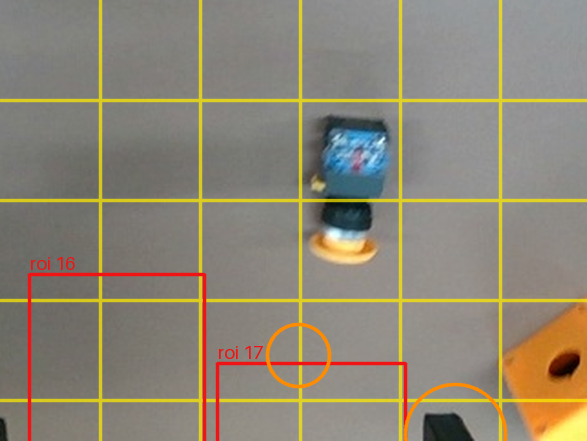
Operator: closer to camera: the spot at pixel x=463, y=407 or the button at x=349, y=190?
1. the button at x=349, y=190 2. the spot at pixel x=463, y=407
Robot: 1.
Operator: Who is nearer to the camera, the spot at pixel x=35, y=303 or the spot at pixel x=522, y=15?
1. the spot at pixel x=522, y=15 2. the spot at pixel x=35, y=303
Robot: 1.
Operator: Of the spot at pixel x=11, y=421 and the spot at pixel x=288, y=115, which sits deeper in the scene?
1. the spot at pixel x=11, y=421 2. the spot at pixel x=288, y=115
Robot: 1.
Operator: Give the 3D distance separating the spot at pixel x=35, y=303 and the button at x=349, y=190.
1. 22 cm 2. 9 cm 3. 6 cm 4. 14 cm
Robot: 1.
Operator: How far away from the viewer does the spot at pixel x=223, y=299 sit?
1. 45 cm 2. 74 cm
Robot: 1.
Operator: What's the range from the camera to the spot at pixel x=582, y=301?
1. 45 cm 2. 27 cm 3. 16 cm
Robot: 1.
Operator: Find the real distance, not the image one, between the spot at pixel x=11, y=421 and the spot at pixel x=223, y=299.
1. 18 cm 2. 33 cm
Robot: 1.
